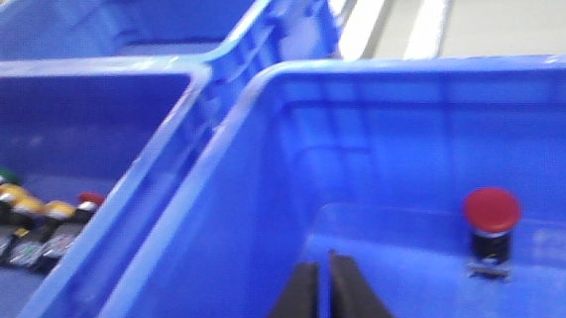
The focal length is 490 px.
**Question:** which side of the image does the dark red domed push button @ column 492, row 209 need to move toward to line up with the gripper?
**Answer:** left

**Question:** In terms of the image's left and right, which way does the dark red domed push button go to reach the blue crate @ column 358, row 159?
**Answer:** left

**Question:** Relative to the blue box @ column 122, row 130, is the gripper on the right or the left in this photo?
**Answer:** right

